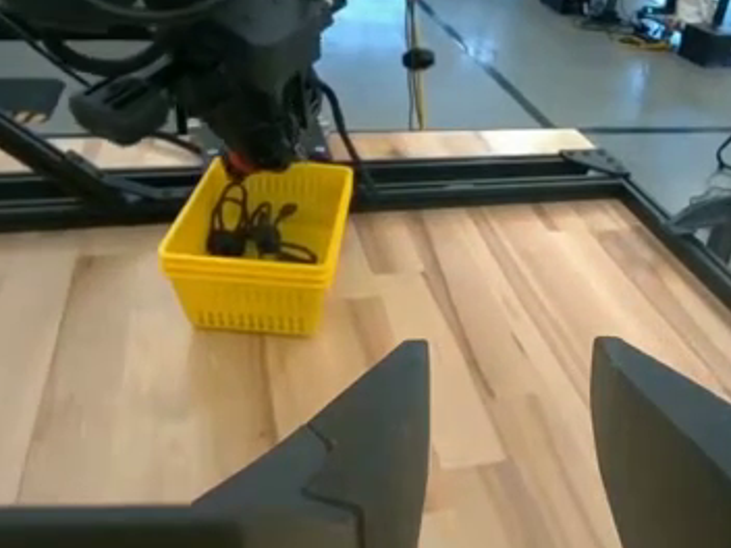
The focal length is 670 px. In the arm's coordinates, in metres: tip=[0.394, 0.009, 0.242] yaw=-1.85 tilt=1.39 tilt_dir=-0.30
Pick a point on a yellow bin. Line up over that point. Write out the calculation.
Yellow bin: at (246, 295)
Spot straight below the gripper: below the picture
Gap right in the picture ≈ -0.132 m
Gap up in the picture ≈ 0.293 m
Picture right, in the arm's axes = (cos(yaw), sin(yaw)) = (cos(-1.85), sin(-1.85)) = (-0.276, -0.961)
Picture up, in the arm's axes = (-sin(yaw), cos(yaw)) = (0.961, -0.276)
Move = gap right × picture right + gap up × picture up = -0.132 × (-0.276, -0.961) + 0.293 × (0.961, -0.276) = (0.318, 0.046) m
Target = tip + move = (0.394, 0.009) + (0.318, 0.046) = (0.712, 0.055) m
Distance to move = √(0.318² + 0.046²) = 0.321 m
Lined up to begin with (within 0.02 m)? 0.321 ≥ 0.02, so no
